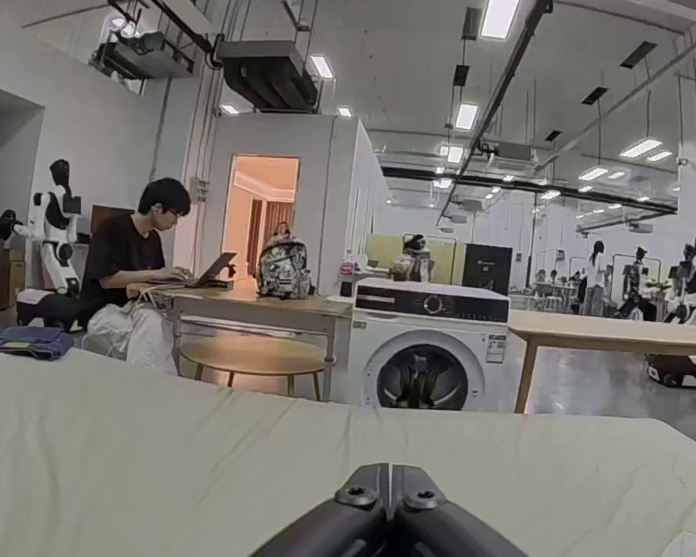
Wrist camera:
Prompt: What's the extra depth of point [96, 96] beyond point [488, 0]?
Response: 5.4 ft.

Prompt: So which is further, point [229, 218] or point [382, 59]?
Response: Point [382, 59].

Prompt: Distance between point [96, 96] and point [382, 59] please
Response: 17.9 ft.

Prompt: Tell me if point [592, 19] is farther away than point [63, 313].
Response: Yes.

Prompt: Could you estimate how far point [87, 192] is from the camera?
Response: 17.2 ft.

